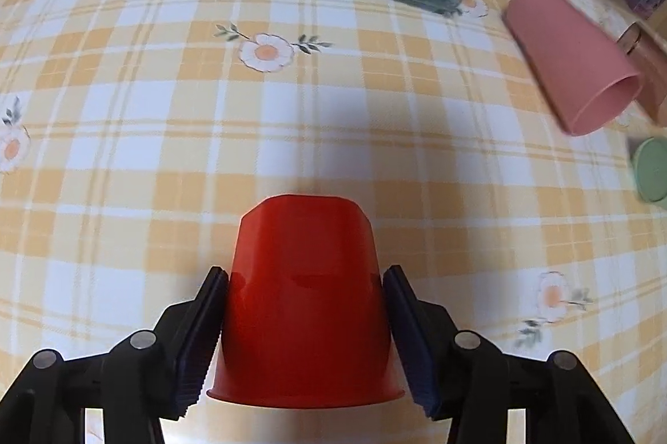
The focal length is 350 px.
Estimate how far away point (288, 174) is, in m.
0.17
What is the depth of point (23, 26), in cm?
19.3
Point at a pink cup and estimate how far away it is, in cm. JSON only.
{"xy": [587, 79], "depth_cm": 15.5}
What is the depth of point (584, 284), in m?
0.16
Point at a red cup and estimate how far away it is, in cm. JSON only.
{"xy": [304, 339], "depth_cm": 8.5}
